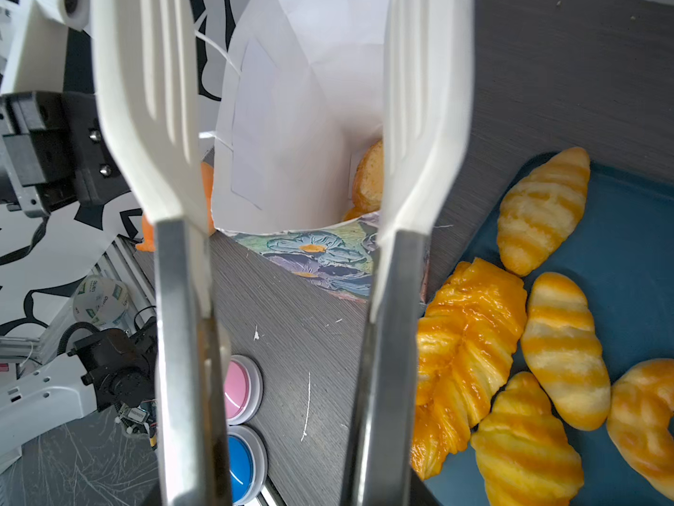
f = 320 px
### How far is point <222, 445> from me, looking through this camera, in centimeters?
5.7

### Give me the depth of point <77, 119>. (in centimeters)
18.3

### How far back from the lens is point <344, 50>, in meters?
0.308

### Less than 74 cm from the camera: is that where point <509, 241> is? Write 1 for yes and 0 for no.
1

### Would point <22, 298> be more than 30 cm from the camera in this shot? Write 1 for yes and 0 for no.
1

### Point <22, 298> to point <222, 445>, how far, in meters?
0.763

